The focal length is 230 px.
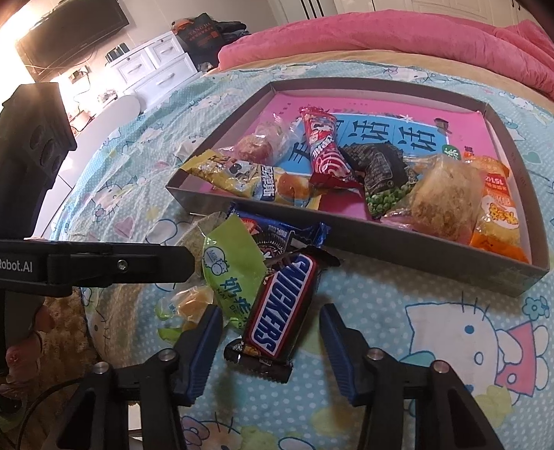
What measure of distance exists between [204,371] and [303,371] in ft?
0.204

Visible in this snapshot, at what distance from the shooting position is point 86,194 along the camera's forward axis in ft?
1.163

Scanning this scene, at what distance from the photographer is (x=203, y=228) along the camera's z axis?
0.517 feet

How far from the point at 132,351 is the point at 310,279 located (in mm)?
169

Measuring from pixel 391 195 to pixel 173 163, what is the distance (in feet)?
0.944

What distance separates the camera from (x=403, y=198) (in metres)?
0.133

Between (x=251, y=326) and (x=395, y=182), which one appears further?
(x=395, y=182)

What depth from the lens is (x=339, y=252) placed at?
0.151m

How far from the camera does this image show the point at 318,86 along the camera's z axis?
0.907ft

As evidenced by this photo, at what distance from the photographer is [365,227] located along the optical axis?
12.0 centimetres

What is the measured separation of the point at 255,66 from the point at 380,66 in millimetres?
324

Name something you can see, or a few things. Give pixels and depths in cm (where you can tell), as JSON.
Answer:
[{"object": "pink blanket", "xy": [407, 33]}, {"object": "grey tray", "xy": [426, 257], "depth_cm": 11.3}, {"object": "blue cookie pack", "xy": [282, 233], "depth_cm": 13.3}, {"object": "green packet", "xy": [229, 264], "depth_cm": 14.0}, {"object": "white dresser", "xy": [153, 67], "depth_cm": 106.3}]

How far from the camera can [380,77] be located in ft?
1.007

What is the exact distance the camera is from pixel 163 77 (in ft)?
3.770

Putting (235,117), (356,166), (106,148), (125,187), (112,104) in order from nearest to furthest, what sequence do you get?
1. (356,166)
2. (235,117)
3. (125,187)
4. (106,148)
5. (112,104)

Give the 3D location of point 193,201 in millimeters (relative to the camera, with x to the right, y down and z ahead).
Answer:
(-71, -21, 192)

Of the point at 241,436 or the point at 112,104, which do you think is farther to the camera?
the point at 112,104

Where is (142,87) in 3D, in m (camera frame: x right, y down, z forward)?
(-0.795, -0.860, 1.063)
